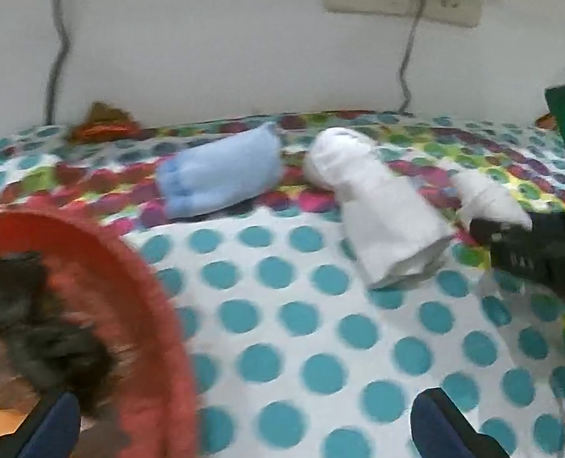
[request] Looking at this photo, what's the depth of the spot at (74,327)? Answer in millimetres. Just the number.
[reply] 172
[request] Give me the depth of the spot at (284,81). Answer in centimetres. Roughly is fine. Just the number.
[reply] 40
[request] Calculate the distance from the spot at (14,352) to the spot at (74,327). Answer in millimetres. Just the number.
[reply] 37
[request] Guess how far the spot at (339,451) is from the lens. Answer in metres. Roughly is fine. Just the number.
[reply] 0.17
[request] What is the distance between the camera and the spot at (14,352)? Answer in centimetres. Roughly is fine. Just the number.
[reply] 16
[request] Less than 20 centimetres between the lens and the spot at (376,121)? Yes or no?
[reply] No.
